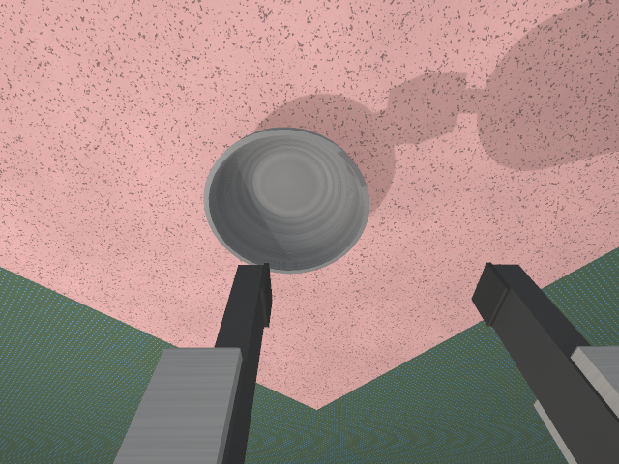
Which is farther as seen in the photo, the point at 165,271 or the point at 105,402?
the point at 105,402

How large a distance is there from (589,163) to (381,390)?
2.286m

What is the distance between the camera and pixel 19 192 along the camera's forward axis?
0.726 feet

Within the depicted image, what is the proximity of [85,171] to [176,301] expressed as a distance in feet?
0.435

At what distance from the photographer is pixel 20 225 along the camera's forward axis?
0.237 meters

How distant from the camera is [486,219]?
0.236 m

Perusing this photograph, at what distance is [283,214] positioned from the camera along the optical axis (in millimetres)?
227

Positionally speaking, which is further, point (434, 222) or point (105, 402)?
point (105, 402)

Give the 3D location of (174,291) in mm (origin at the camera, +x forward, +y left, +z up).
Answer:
(278, 122, -54)

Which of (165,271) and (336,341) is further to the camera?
(336,341)

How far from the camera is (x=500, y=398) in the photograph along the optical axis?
7.320ft

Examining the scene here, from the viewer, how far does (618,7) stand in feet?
0.530

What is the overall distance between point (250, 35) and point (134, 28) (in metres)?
0.062

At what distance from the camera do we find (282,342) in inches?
12.66

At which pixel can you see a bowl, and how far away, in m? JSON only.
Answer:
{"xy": [286, 200], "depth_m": 0.221}

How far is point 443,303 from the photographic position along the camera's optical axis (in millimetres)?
289

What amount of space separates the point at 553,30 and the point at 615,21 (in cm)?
3.2

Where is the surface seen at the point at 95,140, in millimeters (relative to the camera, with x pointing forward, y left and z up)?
(200, 140, 60)
